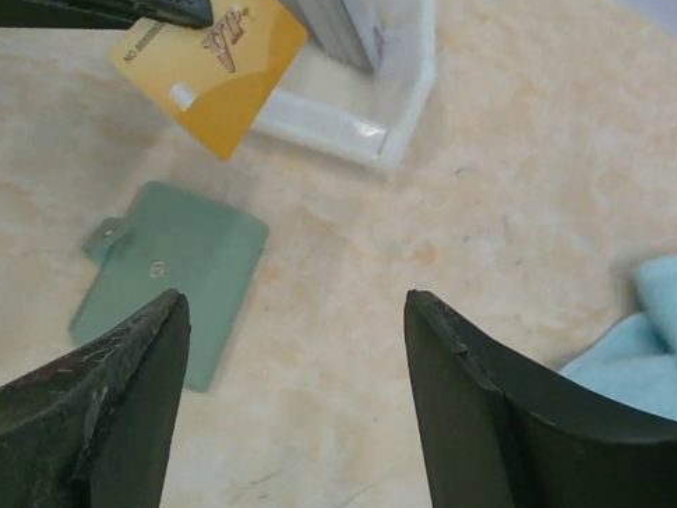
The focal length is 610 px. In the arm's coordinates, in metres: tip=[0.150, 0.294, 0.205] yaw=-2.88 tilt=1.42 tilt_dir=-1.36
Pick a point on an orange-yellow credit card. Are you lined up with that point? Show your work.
Orange-yellow credit card: pixel (205, 70)
Going straight down, the gripper lands at: (184, 446)
Offset right in the image: about -0.027 m, after correcting for the viewing angle (in raw pixels, the point is right of the landing spot)
Offset up in the image: about 0.099 m
Image right, in the arm's axes = (cos(yaw), sin(yaw)) = (cos(-2.88), sin(-2.88)) = (-0.966, -0.259)
Image up, in the arm's axes = (-sin(yaw), cos(yaw)) = (0.259, -0.966)
Move = offset right * image right + offset up * image up = -0.027 * (-0.966, -0.259) + 0.099 * (0.259, -0.966) = (0.052, -0.089) m
Goal = tip + move = (0.150, 0.294) + (0.052, -0.089) = (0.202, 0.205) m
Length of the move = sqrt(0.052^2 + (-0.089)^2) = 0.103 m
Lined up (within 0.02 m)? 0.103 >= 0.02, so no
